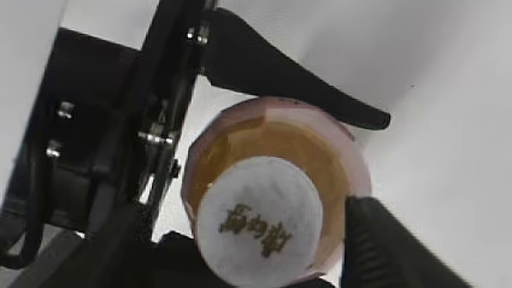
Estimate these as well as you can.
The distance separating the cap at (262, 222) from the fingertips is 1.6 cm.
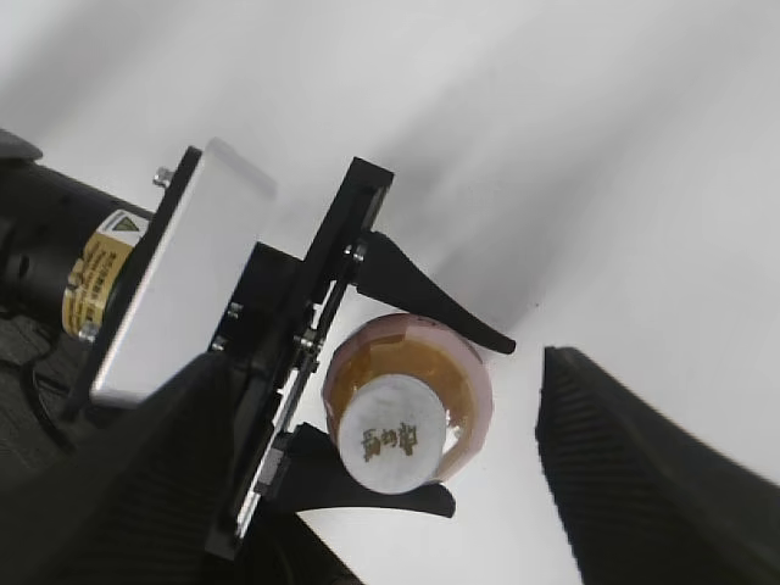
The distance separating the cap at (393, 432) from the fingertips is 4.5 cm.
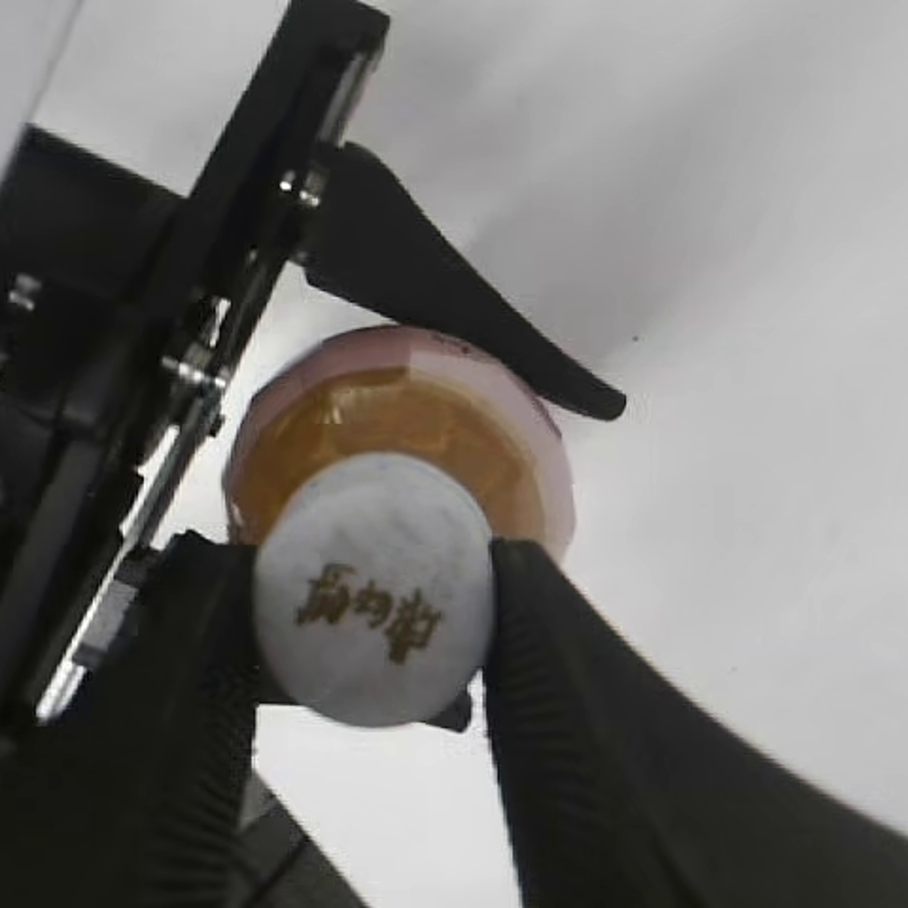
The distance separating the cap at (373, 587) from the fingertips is 1.4 cm.
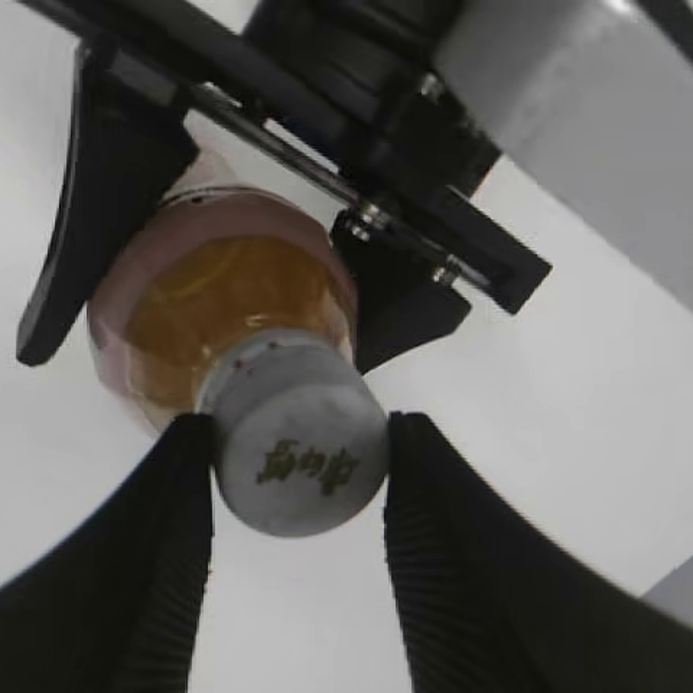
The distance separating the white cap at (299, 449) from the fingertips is 1.1 cm.
